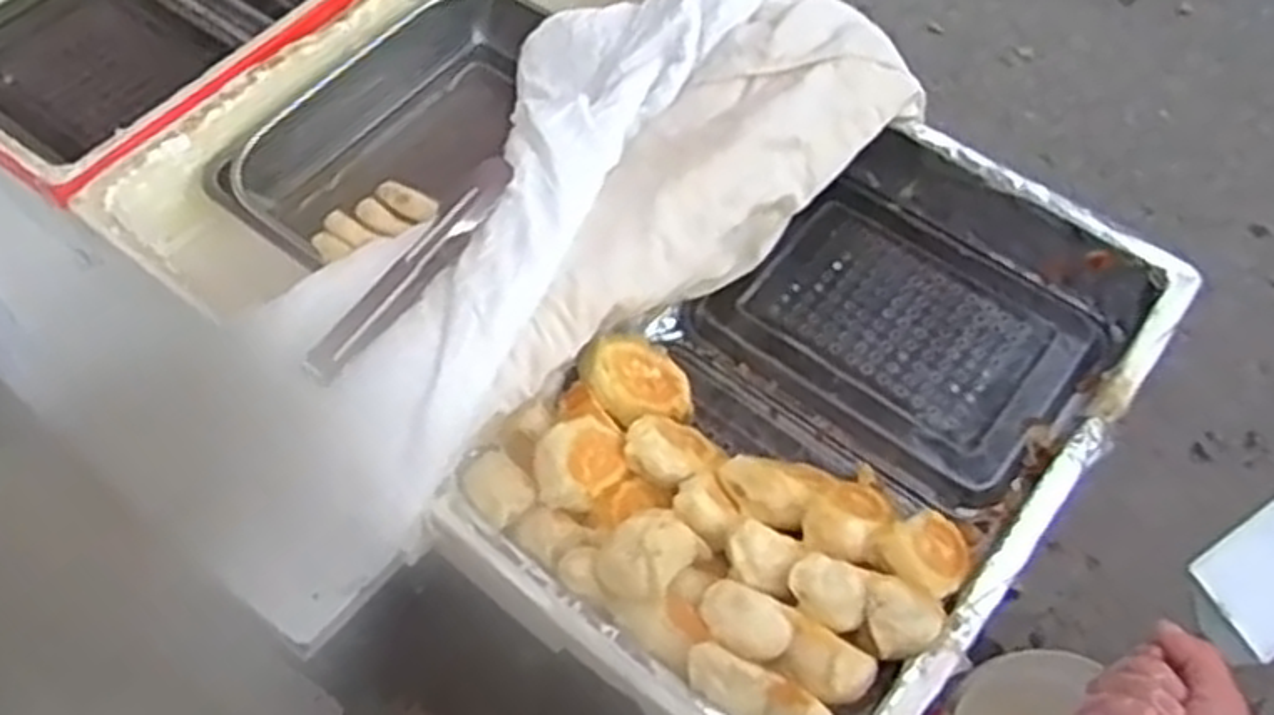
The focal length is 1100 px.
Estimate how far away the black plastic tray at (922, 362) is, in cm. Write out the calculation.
Edges: (692, 302), (1012, 475)
True size ≈ 33.8 cm
Apparent size = √((1012 - 692)² + (475 - 302)²) = 364 px
Depth = focal length · true size / apparent size = 1100 · 33.8 / 364 = 102.1 cm
